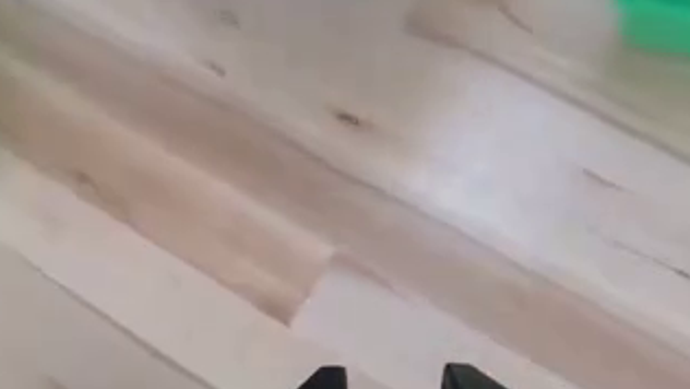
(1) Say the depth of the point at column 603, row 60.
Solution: about 341 millimeters
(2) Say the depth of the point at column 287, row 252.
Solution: about 347 millimeters
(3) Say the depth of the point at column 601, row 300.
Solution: about 314 millimeters
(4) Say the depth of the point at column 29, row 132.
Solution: about 393 millimeters
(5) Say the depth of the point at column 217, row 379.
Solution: about 338 millimeters
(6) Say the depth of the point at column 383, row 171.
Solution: about 348 millimeters
